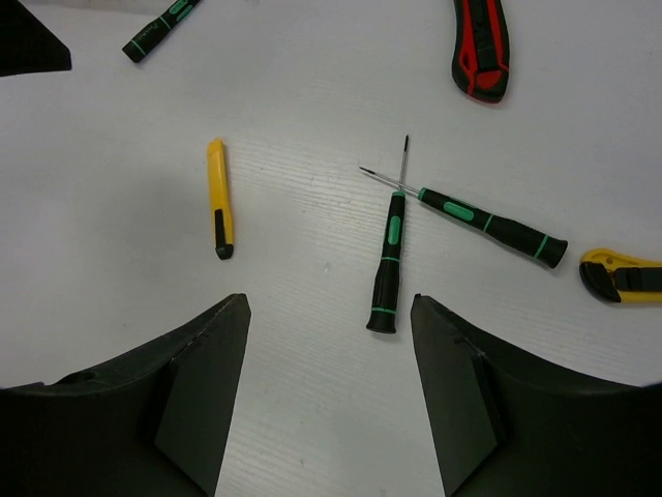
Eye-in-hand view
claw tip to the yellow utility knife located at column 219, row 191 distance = 7.9in
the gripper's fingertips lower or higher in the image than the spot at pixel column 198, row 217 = lower
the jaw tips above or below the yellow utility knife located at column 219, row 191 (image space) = below
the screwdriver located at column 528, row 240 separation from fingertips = 6.3in
